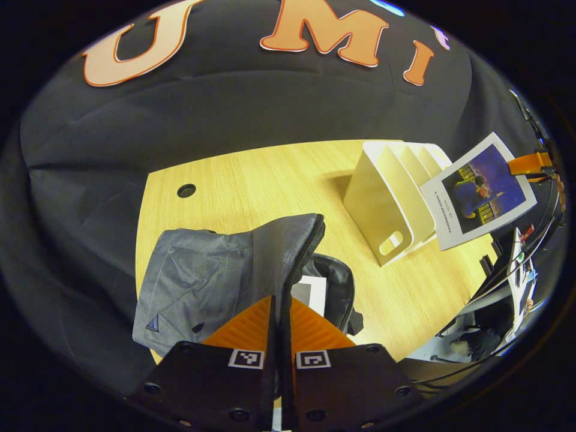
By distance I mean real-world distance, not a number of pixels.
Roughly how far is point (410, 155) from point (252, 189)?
0.447 m

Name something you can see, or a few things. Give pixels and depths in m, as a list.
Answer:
- worktop [254, 180]: 0.538 m

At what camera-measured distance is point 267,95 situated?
429mm

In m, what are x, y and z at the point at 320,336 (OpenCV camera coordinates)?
(0.019, 0.074, 0.083)

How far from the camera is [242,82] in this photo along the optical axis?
0.366 metres

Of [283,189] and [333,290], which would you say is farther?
[283,189]

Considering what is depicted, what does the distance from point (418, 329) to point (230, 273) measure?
18.44 inches

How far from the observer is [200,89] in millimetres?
340

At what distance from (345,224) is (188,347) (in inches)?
17.98

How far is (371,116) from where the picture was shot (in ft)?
1.967

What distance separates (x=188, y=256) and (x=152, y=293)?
0.400ft

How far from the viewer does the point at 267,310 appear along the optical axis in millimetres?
113

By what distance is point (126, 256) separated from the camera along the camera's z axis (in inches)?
20.66

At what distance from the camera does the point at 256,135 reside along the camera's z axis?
1.852 feet

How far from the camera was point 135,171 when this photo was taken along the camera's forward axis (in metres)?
0.476

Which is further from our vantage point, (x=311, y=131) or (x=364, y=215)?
(x=311, y=131)

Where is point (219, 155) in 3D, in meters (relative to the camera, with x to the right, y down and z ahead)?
(-0.228, -0.235, 0.593)

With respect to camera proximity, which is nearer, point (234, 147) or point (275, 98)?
point (275, 98)
